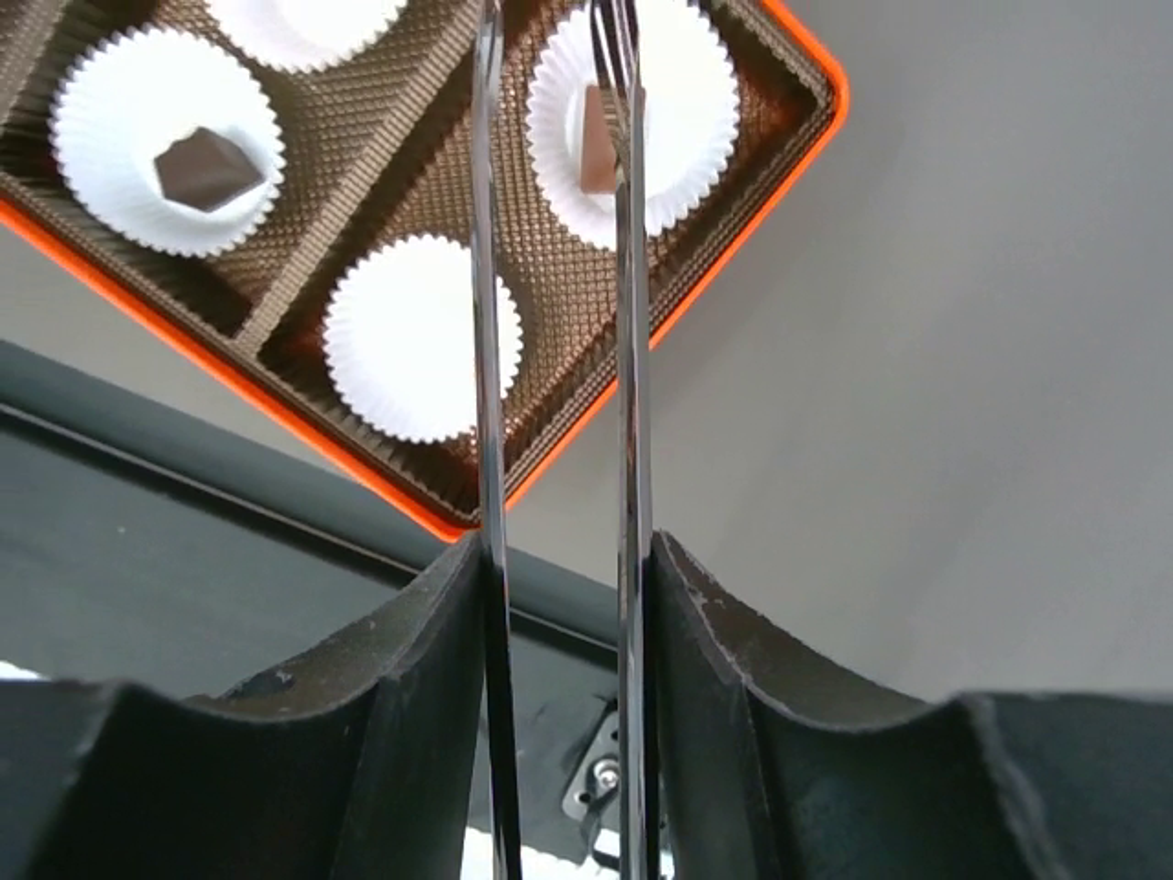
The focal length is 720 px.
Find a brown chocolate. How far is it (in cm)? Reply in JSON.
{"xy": [206, 173], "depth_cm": 24.9}
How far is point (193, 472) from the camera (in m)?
0.325
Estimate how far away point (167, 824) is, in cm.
3.6
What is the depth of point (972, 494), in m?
0.308
